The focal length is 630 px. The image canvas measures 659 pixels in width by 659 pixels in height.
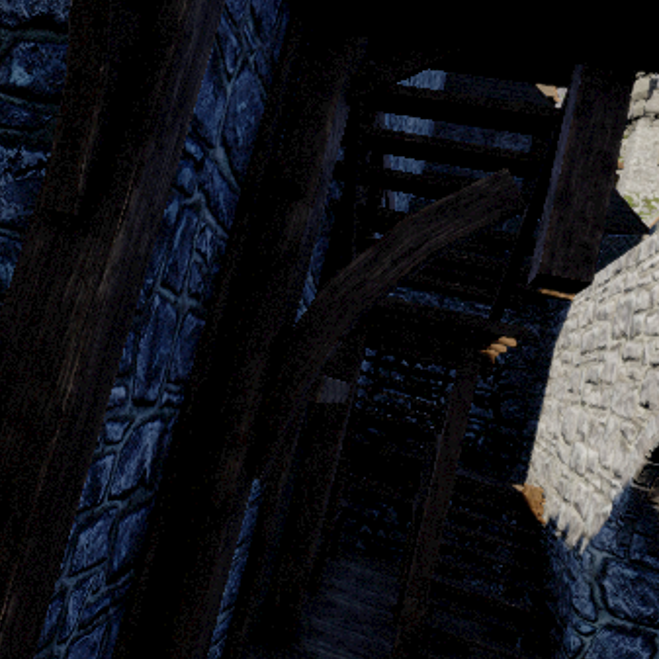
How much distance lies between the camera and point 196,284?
2.79m

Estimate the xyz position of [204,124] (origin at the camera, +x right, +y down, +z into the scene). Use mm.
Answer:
(-511, -834, 2452)

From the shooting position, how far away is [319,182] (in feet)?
10.8

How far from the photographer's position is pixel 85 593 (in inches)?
96.5

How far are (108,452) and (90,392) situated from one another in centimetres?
44

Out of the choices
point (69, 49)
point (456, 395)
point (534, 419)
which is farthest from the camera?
point (534, 419)

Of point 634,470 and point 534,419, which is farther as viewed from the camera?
point 534,419

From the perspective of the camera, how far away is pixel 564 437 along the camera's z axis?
399 inches

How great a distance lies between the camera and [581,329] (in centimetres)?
1059

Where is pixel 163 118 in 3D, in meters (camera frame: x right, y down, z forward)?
(-0.56, -0.71, 2.01)

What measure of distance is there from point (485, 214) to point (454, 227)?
168mm

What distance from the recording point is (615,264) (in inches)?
371

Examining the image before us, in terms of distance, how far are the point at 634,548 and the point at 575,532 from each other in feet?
5.82

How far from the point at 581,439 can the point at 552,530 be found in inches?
59.3

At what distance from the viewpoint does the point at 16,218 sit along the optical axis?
2139mm

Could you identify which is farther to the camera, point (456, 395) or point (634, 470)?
point (456, 395)

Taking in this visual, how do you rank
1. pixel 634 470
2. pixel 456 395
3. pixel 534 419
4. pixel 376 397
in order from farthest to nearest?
pixel 376 397 > pixel 534 419 > pixel 456 395 > pixel 634 470

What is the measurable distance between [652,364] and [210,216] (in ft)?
19.3

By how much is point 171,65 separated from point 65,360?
102cm

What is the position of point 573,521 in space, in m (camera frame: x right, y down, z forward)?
(3.16, 2.47, 8.60)

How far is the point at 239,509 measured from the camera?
3277 mm

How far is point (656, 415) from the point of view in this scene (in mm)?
6574
